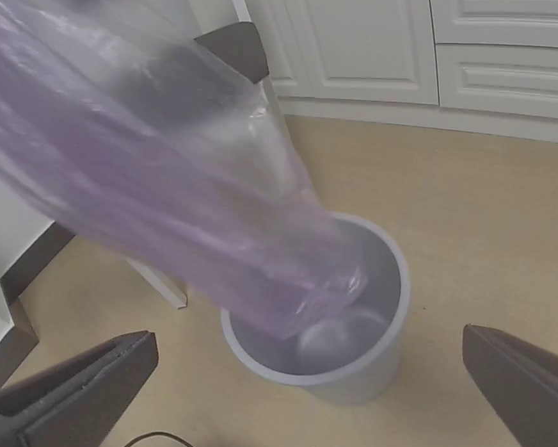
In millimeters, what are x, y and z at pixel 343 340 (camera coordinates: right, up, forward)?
(110, -207, 571)

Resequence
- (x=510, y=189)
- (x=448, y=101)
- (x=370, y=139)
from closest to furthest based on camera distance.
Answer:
(x=510, y=189)
(x=448, y=101)
(x=370, y=139)

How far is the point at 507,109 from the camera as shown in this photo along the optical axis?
2.185 ft

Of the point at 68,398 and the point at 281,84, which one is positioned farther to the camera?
the point at 281,84

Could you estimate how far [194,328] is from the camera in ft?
2.290

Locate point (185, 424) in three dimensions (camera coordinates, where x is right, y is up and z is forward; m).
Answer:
(-0.172, -0.367, 0.562)

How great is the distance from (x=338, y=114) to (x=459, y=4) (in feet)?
1.737

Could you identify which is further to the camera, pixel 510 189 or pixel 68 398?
pixel 510 189

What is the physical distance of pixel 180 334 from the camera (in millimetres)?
697

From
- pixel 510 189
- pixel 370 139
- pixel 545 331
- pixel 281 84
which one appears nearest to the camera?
pixel 545 331

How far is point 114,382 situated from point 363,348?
1.754 feet

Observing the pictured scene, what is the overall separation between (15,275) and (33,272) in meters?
0.063

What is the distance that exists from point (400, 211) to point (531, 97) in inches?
16.56

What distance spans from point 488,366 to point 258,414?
547 millimetres

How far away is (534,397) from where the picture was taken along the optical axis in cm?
5.8

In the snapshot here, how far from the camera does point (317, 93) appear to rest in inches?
39.01

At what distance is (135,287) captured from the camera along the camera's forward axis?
0.835m

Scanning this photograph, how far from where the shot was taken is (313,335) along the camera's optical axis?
1.942 ft

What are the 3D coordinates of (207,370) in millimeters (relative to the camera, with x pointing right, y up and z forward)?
(-138, -284, 622)

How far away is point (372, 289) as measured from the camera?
49.2 cm

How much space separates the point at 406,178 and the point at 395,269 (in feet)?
1.491

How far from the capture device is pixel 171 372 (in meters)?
0.642

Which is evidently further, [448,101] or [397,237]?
[448,101]
